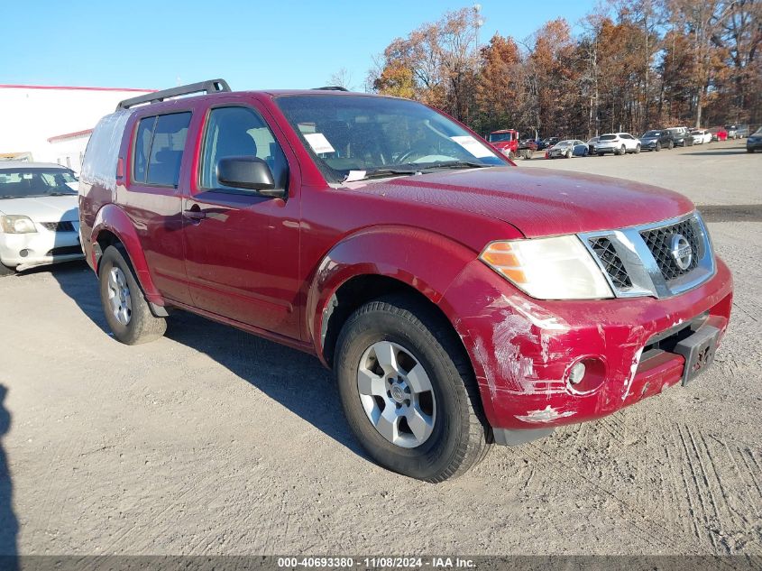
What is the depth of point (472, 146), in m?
4.062
